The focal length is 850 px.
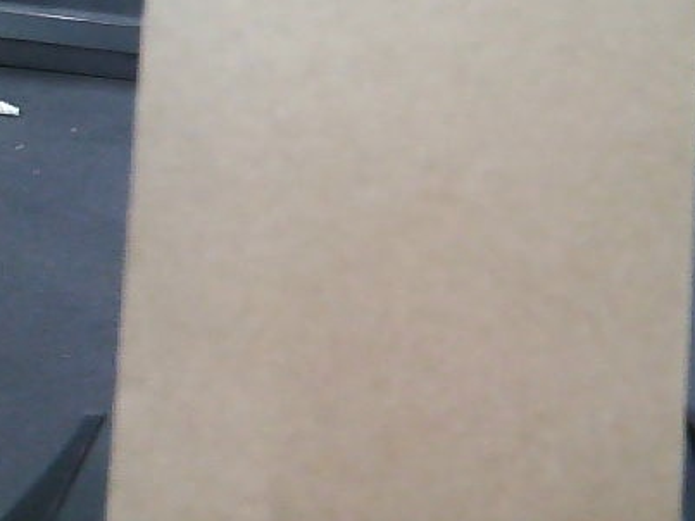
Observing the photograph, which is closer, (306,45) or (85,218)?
(306,45)

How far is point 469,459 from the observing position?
8.4 centimetres

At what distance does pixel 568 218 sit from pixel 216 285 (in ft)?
0.117

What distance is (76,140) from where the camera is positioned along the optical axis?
3.274 ft

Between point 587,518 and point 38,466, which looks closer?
point 587,518

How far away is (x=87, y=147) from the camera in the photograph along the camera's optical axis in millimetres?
985

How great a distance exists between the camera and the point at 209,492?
0.278ft

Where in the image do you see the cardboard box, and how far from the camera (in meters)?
[409,245], 0.084 meters

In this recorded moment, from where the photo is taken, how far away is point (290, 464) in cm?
8.4

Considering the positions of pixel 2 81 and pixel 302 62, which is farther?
pixel 2 81

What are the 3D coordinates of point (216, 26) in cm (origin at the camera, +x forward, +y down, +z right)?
(8.6, -2.4, -1.3)

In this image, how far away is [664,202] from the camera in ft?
0.275

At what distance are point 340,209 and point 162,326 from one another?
21mm

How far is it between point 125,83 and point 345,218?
3.690 ft

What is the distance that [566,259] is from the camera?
83mm

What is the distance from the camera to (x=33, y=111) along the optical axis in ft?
3.501

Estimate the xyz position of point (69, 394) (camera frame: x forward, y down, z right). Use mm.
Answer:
(628, 96, -200)

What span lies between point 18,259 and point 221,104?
29.59 inches
